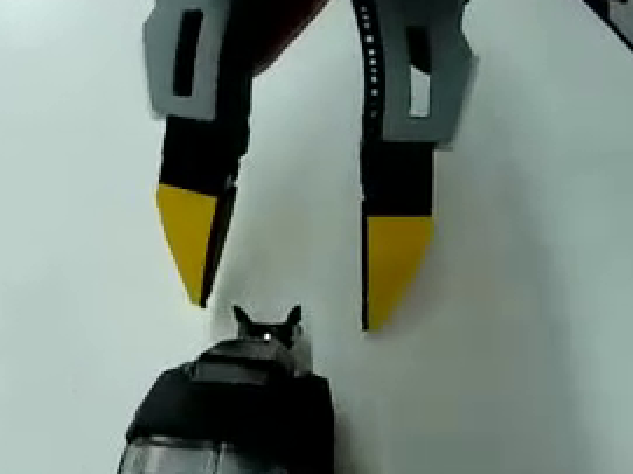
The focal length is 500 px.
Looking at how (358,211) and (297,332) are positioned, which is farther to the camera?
(358,211)

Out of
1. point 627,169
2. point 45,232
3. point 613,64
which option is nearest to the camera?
point 45,232

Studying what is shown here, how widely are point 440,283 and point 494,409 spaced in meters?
0.057

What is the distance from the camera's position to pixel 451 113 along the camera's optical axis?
0.464 feet

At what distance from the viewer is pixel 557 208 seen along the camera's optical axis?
0.228 meters

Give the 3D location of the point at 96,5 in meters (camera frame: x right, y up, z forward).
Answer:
(-0.184, 0.208, 0.372)

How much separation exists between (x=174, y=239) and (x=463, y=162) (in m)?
0.153

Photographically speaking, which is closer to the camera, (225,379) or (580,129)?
(225,379)

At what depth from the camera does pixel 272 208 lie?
225 millimetres

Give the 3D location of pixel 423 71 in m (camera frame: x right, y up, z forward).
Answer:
(0.032, 0.049, 0.139)

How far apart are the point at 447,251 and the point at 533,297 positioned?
43 millimetres

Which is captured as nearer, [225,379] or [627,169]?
[225,379]

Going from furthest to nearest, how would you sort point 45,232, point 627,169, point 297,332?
point 627,169, point 45,232, point 297,332

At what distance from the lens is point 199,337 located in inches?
7.32

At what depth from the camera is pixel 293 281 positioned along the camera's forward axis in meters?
0.202

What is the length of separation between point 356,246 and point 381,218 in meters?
0.060

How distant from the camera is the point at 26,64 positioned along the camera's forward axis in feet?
1.052

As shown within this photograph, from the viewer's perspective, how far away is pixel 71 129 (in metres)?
0.265

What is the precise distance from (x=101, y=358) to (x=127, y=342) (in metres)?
0.013

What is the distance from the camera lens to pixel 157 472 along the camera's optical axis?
0.079 metres

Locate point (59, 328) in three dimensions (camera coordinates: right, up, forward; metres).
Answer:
(-0.108, -0.038, 0.187)

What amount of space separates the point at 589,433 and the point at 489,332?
0.059 m

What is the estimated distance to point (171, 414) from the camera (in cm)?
8.9
